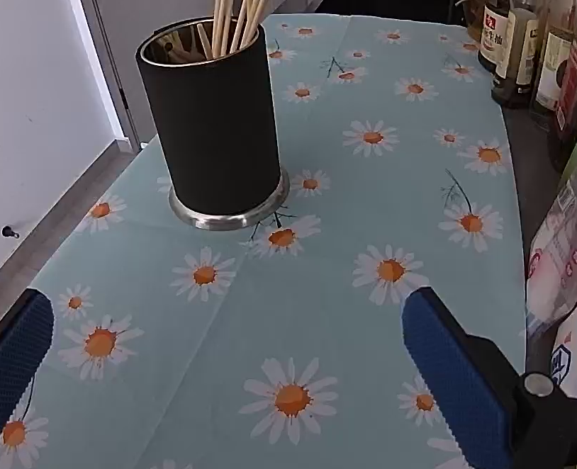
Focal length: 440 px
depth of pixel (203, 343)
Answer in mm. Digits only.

320

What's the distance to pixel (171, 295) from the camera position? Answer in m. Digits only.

0.352

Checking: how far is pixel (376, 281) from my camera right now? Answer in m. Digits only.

0.349

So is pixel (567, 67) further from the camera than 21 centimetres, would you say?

Yep

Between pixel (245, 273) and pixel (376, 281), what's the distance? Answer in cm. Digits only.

10.8

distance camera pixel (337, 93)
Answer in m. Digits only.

0.551

